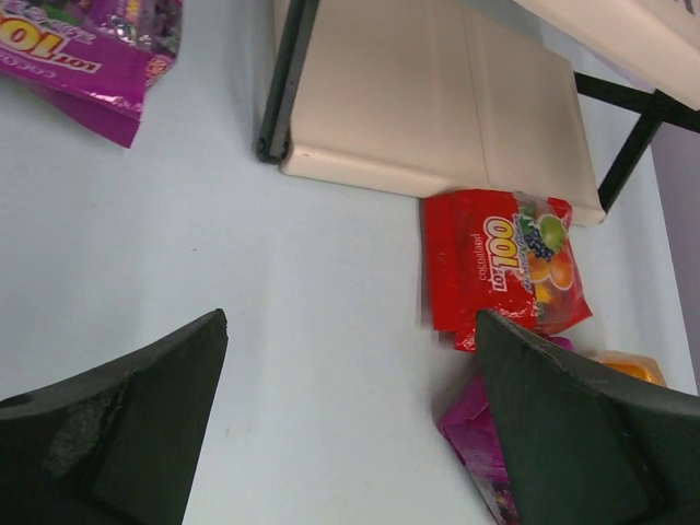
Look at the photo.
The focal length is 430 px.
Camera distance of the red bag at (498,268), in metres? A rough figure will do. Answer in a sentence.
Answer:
The distance between the lens and the red bag at (498,268) is 0.38 m.
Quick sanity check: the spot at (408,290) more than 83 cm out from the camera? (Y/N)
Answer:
N
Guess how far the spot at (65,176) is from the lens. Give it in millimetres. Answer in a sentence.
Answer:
The range from the camera to the spot at (65,176) is 258 mm.
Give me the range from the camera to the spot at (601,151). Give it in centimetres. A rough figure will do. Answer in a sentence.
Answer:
The depth of the spot at (601,151) is 65 cm.
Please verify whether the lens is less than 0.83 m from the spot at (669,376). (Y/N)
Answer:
Y
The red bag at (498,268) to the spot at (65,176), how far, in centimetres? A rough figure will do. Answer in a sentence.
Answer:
The 3D distance between the red bag at (498,268) and the spot at (65,176) comes to 34 cm.
